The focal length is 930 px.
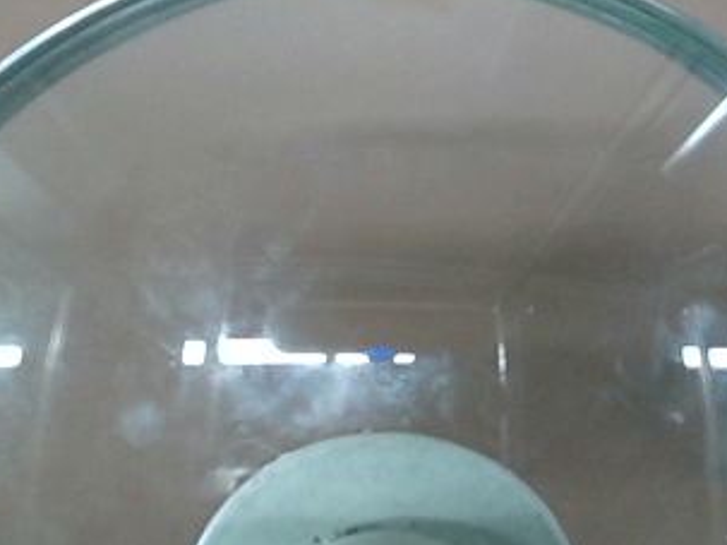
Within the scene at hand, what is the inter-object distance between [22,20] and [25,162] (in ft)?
0.655

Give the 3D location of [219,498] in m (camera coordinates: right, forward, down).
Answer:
(-0.051, 0.337, 0.081)

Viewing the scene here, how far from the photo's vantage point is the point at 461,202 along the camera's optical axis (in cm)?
37.5

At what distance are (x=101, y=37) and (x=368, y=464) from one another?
99 mm

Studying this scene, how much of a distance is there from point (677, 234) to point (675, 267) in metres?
0.014

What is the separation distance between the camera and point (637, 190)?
35.1cm

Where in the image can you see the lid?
(363,334)

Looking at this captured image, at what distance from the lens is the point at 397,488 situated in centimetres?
15.7

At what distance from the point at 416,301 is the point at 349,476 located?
229 millimetres

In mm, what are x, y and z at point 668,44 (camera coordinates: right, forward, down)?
(64, 192, -48)

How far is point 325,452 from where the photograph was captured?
16.1cm

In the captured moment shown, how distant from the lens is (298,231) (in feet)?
1.269

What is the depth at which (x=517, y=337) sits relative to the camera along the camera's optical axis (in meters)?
0.392

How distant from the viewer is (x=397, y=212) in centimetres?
38.0

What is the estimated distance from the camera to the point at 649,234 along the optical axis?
356 millimetres
